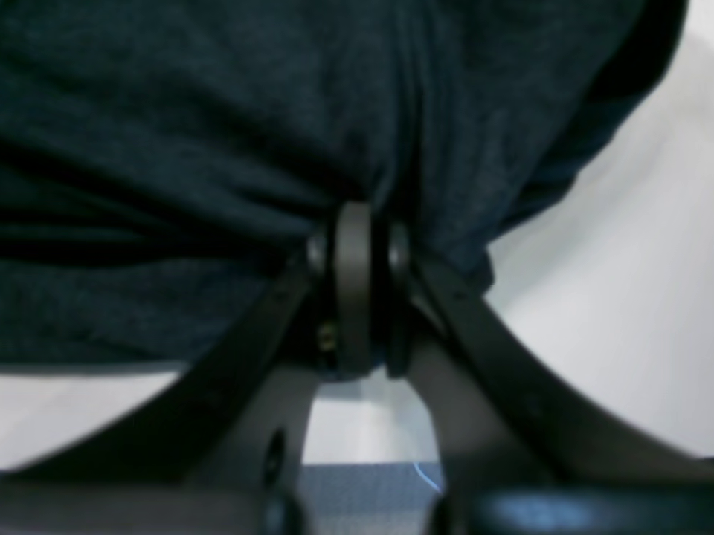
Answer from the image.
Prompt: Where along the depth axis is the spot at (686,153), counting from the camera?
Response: The depth is 15 cm.

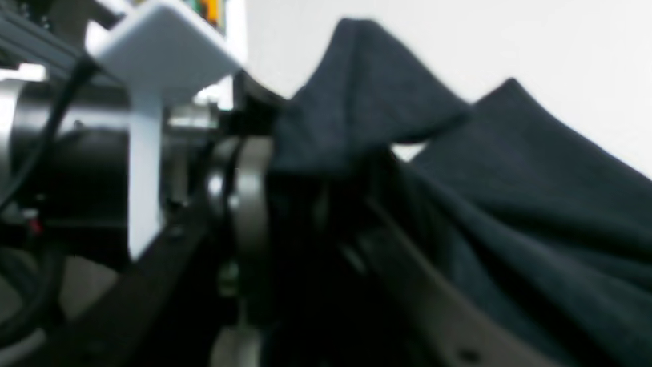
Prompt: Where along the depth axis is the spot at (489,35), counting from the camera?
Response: The depth is 24 cm.

